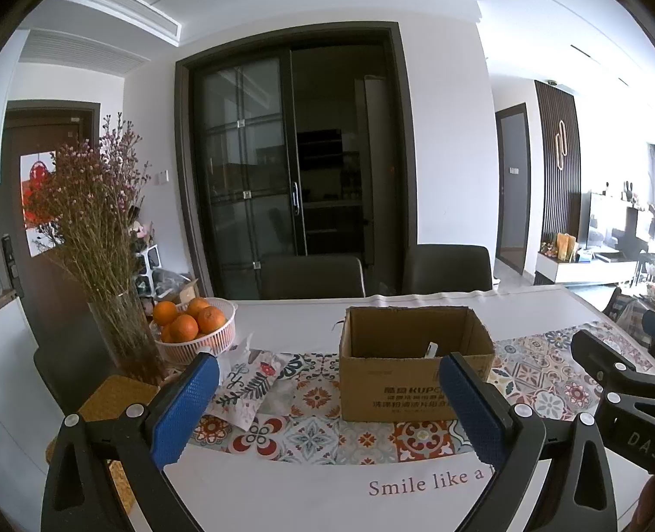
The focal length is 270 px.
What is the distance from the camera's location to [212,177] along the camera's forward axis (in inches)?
66.02

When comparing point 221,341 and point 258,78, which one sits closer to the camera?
point 221,341

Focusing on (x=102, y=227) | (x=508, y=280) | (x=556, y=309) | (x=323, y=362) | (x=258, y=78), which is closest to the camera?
(x=102, y=227)

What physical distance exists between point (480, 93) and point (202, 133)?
1896 millimetres

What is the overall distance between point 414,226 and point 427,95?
0.849m

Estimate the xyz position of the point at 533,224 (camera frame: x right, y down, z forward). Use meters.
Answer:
(2.322, -0.503, 2.322)

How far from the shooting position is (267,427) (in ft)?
1.284

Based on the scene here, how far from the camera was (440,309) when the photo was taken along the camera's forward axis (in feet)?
1.486

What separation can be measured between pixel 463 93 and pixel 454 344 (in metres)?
1.605

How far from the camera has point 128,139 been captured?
0.359 metres

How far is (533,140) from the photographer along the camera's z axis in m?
2.033

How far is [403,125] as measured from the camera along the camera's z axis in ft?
4.633

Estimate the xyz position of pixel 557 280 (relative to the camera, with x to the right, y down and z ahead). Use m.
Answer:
(2.287, 0.106, 1.912)

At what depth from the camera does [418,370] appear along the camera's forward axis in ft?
1.104

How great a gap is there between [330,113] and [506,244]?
3194mm

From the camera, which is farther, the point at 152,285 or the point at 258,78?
the point at 152,285

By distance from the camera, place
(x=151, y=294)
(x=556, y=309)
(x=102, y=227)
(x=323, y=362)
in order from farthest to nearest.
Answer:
1. (x=151, y=294)
2. (x=556, y=309)
3. (x=323, y=362)
4. (x=102, y=227)

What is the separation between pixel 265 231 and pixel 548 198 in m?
2.820

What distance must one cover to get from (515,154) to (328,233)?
293.4cm

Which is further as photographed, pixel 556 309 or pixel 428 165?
pixel 428 165

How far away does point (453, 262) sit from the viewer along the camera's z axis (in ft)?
3.226

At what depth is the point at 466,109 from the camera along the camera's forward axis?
1299mm

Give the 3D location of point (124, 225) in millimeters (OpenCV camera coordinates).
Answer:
(-380, -82, 389)
